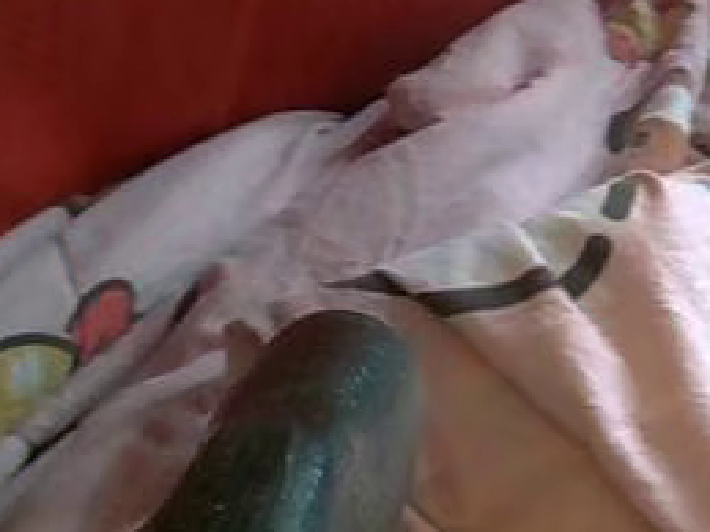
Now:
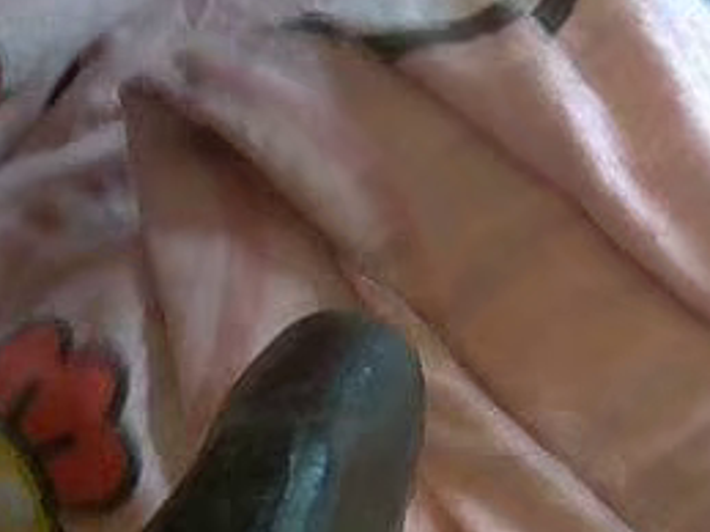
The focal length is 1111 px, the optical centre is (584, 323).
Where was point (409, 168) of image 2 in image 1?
[452, 416]
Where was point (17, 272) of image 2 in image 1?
[133, 486]
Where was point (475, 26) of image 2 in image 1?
[513, 291]
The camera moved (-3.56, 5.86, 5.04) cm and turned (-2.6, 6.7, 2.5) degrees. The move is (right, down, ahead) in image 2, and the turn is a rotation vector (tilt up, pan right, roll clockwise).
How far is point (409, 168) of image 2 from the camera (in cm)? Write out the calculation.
In image 1: (452, 416)
Lens distortion: small
With the camera's turn undone = (452, 416) rotated by (2.6, -6.7, -2.5) degrees = (322, 375)
Parallax in y = 375 − 168 = 207 px
Pixels from centre = 375 − 323 = 52 px
Depth = (focal length × move down − pixels from centre × move ahead) ÷ parallax = (1111 × 5.86 − 52 × 5.04) ÷ 207 = (6510.46 − 262.08) ÷ 207 = 6248.38 ÷ 207 = 30.2 cm
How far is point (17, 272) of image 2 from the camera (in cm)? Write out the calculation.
In image 1: (133, 486)
Lens distortion: small
With the camera's turn undone = (133, 486) rotated by (2.6, -6.7, -2.5) degrees = (-16, 466)
Parallax in y = 466 − 272 = 194 px
Pixels from centre = 466 − 323 = 143 px
Depth = (focal length × move down − pixels from centre × move ahead) ÷ parallax = (1111 × 5.86 − 143 × 5.04) ÷ 194 = (6510.46 − 720.72) ÷ 194 = 5789.74 ÷ 194 = 29.8 cm
